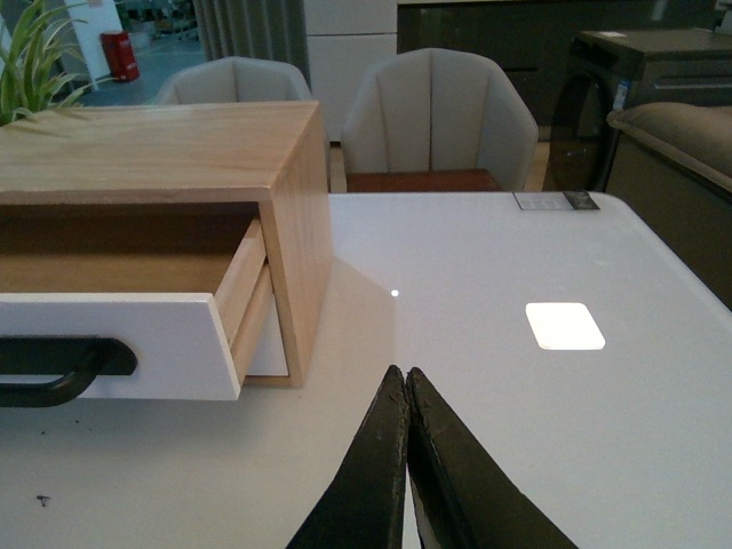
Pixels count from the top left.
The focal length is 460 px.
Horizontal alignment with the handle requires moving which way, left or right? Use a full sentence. From the hand's current position, the handle is to the left.
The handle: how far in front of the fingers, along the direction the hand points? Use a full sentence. Depth-wise, along the approach, the handle lies in front of the fingers by 9.8 centimetres.
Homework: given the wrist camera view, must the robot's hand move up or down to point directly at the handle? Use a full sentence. In the camera picture, the vertical way to aim at the handle is down.
